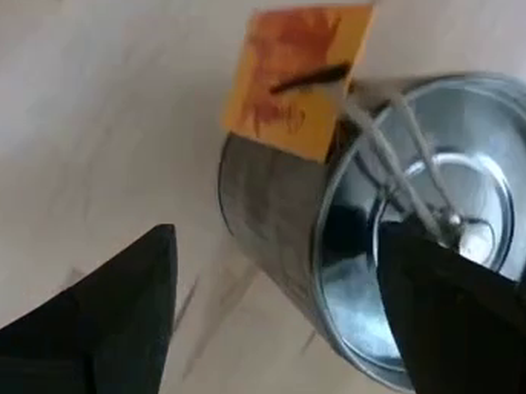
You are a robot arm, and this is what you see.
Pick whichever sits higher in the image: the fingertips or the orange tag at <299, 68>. In the image, the orange tag at <299, 68> appears higher than the fingertips.
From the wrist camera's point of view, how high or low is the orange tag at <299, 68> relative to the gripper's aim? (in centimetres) Viewed through the wrist-mounted camera, the orange tag at <299, 68> is displaced vertically from the gripper's boresight by 3.6 cm up.
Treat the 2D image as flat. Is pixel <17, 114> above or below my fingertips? Pixel <17, 114> appears above the fingertips in the 2D image.
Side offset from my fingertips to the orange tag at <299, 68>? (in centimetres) To be in line with the orange tag at <299, 68>, the fingertips should slide 0.3 cm to the right.
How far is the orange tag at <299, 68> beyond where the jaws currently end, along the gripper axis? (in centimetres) The along-axis distance from the fingertips to the orange tag at <299, 68> works out to 2.4 cm.
